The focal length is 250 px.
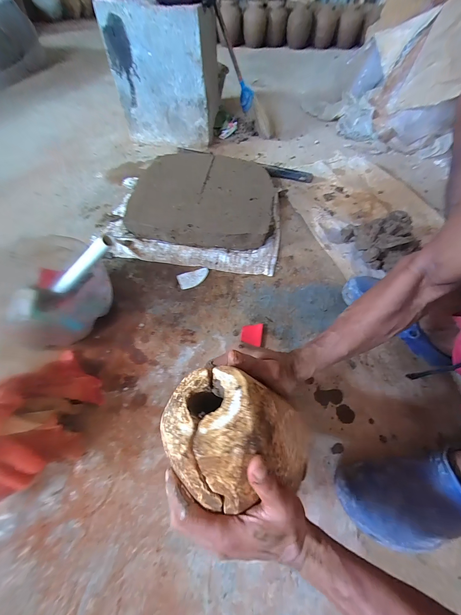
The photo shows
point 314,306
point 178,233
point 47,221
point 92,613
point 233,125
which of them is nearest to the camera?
point 92,613

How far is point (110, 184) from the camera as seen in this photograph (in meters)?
0.924

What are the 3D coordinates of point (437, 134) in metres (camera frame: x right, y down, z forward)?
(0.829, -0.692, 1.007)

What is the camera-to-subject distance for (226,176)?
766mm

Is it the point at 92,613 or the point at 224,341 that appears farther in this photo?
the point at 224,341

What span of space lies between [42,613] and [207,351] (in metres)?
0.416

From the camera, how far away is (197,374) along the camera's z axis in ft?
0.920

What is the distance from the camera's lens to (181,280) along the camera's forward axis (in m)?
0.646

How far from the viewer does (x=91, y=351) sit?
0.526m

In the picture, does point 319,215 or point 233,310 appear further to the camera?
point 319,215

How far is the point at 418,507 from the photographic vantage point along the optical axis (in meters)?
0.340

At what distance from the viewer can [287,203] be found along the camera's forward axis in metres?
0.843

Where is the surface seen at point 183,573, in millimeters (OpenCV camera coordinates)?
(-65, 364, 344)

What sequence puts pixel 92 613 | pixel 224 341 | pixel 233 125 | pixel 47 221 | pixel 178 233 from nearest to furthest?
pixel 92 613, pixel 224 341, pixel 178 233, pixel 47 221, pixel 233 125

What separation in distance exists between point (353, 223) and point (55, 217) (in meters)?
0.925

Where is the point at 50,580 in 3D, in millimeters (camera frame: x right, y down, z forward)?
(-244, 369, 340)

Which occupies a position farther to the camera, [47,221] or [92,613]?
[47,221]

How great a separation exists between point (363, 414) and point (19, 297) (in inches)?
29.47

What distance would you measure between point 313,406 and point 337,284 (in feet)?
1.066

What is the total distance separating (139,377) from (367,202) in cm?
86.7

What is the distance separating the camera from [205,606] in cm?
32.8

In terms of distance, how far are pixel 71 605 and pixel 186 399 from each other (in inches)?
13.45

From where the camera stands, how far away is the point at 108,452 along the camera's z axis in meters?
0.427
